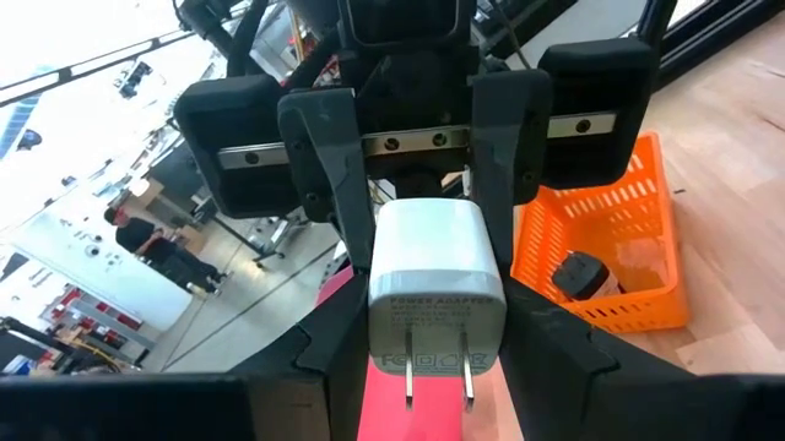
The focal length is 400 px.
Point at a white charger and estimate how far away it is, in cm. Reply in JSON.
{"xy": [437, 305], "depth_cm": 8.8}
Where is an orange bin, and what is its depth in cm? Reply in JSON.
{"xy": [608, 221], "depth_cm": 34.4}
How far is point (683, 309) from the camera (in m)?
0.233
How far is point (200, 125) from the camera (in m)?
0.160
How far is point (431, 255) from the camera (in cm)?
9.4
